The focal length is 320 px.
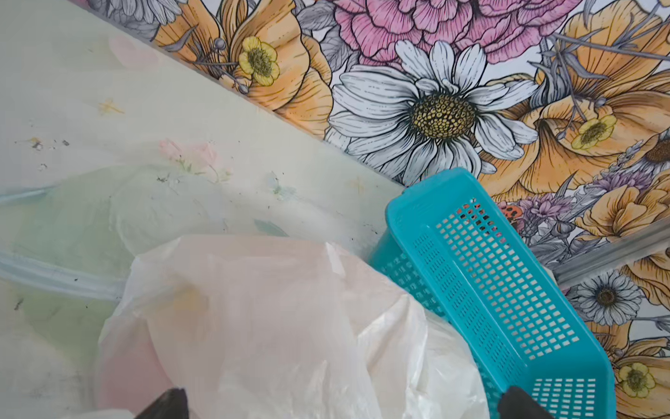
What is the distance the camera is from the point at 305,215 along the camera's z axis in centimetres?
42.1

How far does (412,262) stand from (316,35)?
1.018ft

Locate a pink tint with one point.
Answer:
[122,370]

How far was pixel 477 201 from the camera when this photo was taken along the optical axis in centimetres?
50.6

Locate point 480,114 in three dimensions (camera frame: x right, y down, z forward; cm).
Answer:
(23.0, -13.9, 50.8)

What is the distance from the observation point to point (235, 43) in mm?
455

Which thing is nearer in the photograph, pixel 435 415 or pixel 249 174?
pixel 435 415

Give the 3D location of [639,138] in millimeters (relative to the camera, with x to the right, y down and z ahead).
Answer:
(505, -109, 521)

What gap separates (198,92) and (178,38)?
8.8cm

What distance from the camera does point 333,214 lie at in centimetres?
45.0

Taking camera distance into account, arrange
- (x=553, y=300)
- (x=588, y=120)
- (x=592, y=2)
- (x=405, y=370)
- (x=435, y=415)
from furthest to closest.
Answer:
(x=588, y=120) > (x=553, y=300) > (x=592, y=2) > (x=435, y=415) > (x=405, y=370)

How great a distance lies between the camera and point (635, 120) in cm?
50.0

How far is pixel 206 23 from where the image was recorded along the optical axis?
43.9cm

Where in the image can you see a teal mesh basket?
(494, 286)

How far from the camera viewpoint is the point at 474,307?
1.649 ft

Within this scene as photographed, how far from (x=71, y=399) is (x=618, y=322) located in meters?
0.93

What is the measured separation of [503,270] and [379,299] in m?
0.37

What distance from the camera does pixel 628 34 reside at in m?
0.42
